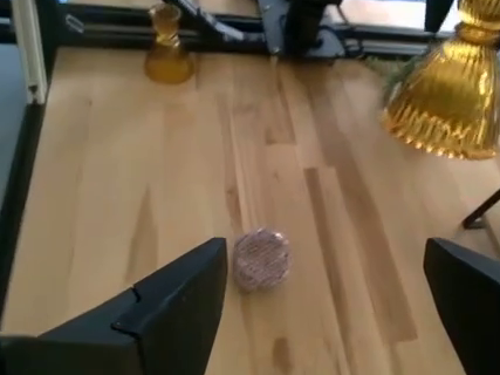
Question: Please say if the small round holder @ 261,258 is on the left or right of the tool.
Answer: left

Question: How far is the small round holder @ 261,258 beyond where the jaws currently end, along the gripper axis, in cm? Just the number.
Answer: 23.9

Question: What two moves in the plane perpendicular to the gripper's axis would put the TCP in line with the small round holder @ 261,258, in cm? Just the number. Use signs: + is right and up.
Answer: -4.8, -14.7

